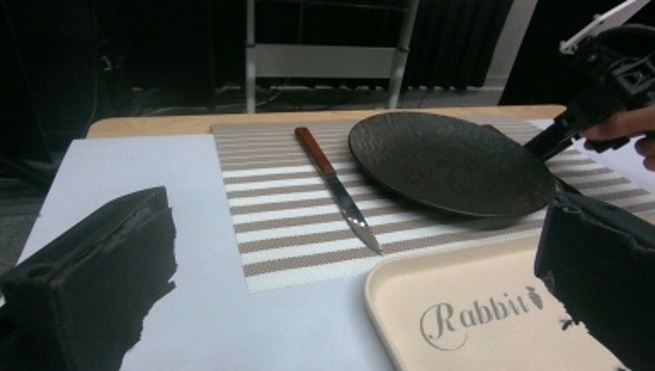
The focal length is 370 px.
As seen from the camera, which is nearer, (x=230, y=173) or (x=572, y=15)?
(x=230, y=173)

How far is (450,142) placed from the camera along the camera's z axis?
0.437 meters

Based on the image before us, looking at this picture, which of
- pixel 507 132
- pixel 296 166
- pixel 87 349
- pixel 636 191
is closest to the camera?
pixel 87 349

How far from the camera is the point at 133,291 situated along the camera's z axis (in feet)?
0.240

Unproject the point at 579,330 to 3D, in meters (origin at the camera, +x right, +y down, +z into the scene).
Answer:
(0.164, 0.095, 0.242)

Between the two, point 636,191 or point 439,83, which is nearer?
point 636,191

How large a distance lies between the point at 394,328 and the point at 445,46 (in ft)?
8.104

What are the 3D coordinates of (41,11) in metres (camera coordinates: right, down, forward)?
(-0.854, -0.521, 1.084)

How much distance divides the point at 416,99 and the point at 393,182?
7.179ft

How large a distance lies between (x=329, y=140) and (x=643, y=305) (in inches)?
14.80

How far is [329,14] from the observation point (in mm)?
1926

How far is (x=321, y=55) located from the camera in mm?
1763

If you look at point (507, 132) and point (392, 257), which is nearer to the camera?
point (392, 257)

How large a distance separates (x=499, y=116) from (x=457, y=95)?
6.977 ft

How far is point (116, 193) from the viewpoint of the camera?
1.013 ft

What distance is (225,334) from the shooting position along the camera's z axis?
21.3 centimetres

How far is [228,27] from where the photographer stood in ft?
6.149

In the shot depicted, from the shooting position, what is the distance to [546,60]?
1.390 m

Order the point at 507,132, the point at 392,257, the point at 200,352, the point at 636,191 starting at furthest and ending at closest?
the point at 507,132, the point at 636,191, the point at 392,257, the point at 200,352

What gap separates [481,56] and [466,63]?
0.119 meters

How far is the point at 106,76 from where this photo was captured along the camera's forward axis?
1419 millimetres

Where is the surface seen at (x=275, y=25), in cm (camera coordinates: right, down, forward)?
(-26.4, -80.3, 184.4)

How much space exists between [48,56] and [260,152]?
116.1 cm
